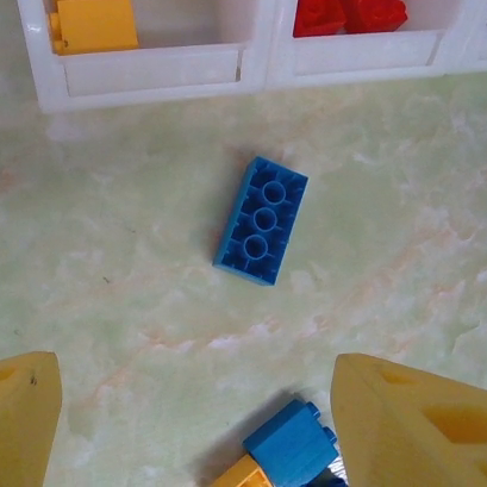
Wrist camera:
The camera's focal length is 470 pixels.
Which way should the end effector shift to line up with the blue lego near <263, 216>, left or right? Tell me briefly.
Right!
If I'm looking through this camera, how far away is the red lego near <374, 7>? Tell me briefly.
That's 29.0 centimeters.
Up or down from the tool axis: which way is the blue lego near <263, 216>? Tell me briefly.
You'd move down.
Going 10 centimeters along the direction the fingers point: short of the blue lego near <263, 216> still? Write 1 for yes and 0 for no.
1
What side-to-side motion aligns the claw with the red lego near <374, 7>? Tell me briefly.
From here, 10.9 centimeters right.
